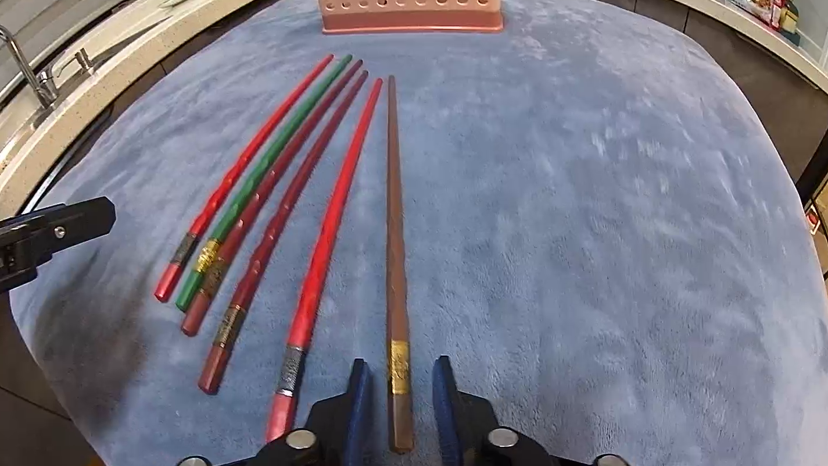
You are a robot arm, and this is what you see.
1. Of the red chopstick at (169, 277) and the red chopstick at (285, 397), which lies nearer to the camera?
The red chopstick at (285, 397) is in front.
